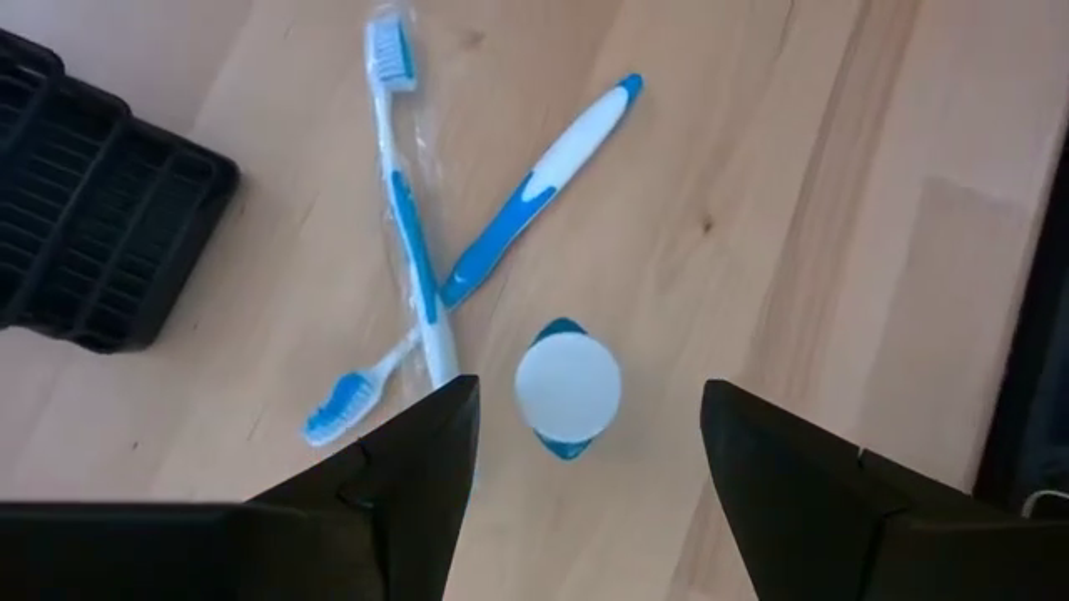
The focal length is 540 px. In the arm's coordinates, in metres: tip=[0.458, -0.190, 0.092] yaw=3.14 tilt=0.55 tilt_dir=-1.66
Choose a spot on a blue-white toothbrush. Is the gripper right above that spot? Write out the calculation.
Blue-white toothbrush: pixel (354, 398)
Going straight down, the gripper lands at: (555, 407)
Error right in the picture ≈ -0.072 m
Error up in the picture ≈ 0.004 m
Picture right, in the arm's axes = (cos(yaw), sin(yaw)) = (cos(3.14), sin(3.14)) = (-1.000, 0.002)
Picture up, in the arm's axes = (-sin(yaw), cos(yaw)) = (-0.002, -1.000)
Move = error right * picture right + error up * picture up = -0.072 * (-1.000, 0.002) + 0.004 * (-0.002, -1.000) = (0.072, -0.004) m
New position = tip + move = (0.458, -0.190) + (0.072, -0.004) = (0.530, -0.194) m
Length of the move = sqrt(0.072^2 + (-0.004)^2) = 0.072 m
Lined up (within 0.02 m)? 0.072 >= 0.02, so no
